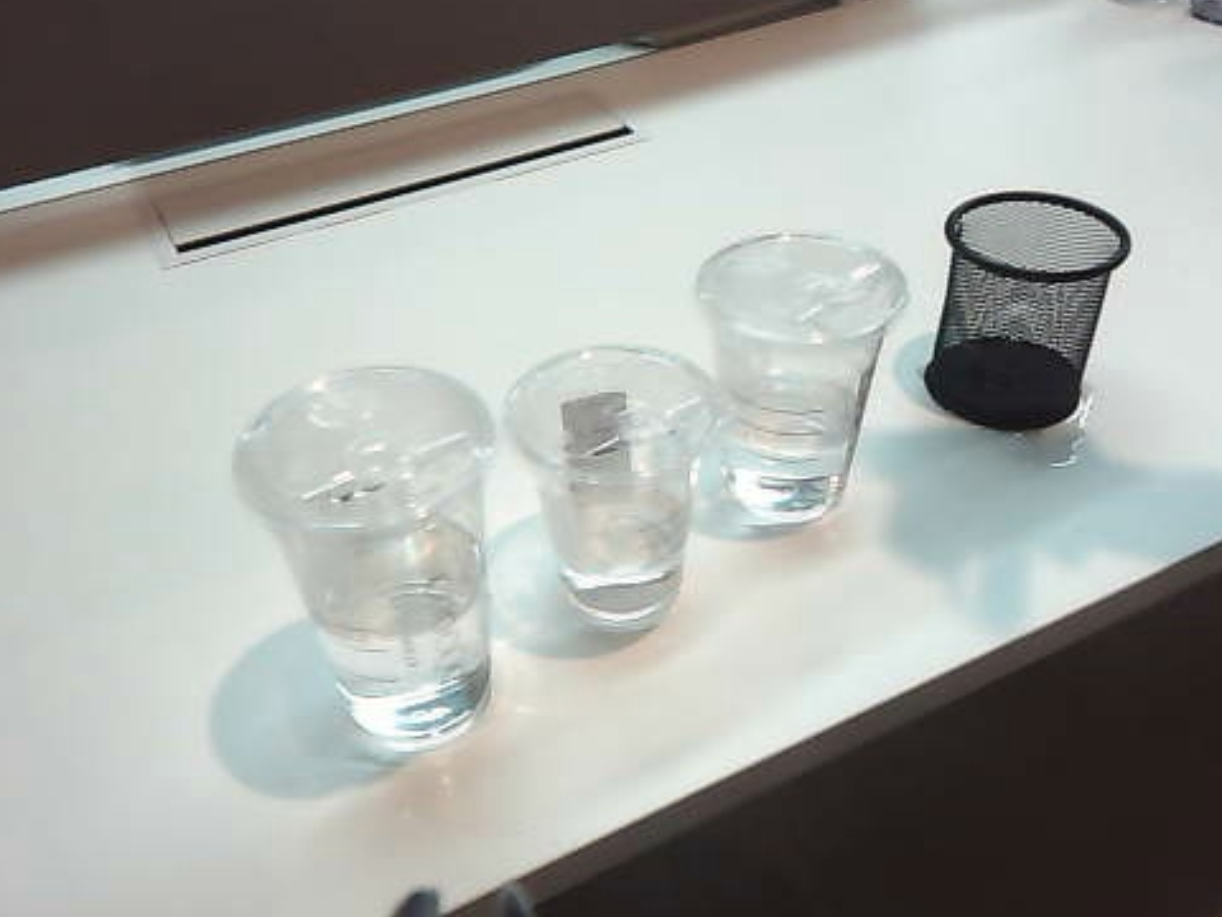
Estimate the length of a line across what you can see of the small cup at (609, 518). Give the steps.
Actual size ≈ 12.8 cm
Endpoints: (609, 347), (609, 627)
Apparent size = 627 - 347 = 280 px
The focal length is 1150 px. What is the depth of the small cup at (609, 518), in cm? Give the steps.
Distance from the camera = focal length × actual size / apparent size = 1150 × 12.8 / 280 = 52.6 cm
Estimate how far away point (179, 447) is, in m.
0.665
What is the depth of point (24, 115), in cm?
85.6
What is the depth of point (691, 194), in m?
0.862
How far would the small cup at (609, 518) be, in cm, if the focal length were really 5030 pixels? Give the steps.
Distance from the camera = focal length × actual size / apparent size = 5030 × 12.8 / 280 = 229.9 cm
